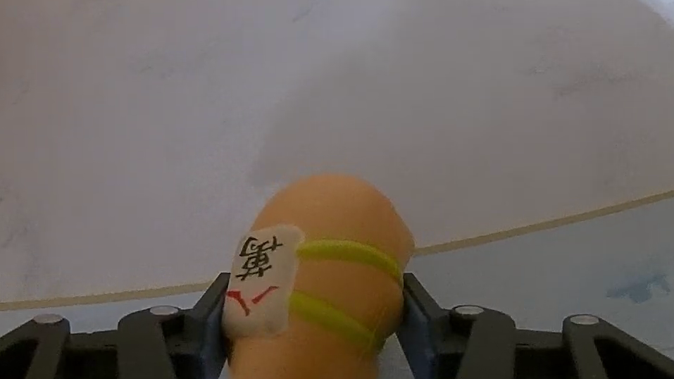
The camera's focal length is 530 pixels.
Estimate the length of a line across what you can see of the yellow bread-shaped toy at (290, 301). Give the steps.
True span ≈ 4.1 cm
Edges: (227, 290), (398, 321)
Span in pixels = √((398 − 227)² + (321 − 290)²) = 174 px
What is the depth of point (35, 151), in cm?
23.8
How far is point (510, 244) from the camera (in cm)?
20.7
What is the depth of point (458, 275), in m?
0.197
